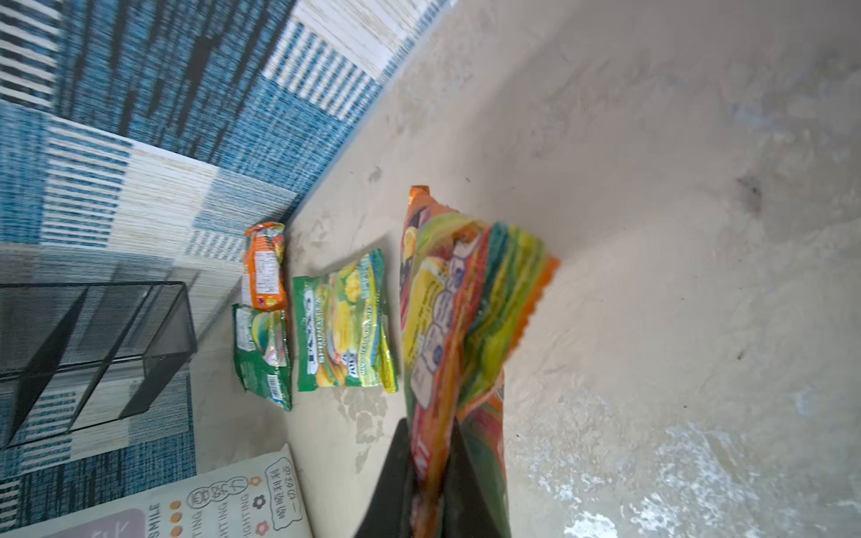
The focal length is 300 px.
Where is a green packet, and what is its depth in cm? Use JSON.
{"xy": [261, 359], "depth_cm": 43.8}
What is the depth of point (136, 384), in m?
0.74
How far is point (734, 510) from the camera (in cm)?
15.9
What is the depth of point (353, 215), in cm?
38.2
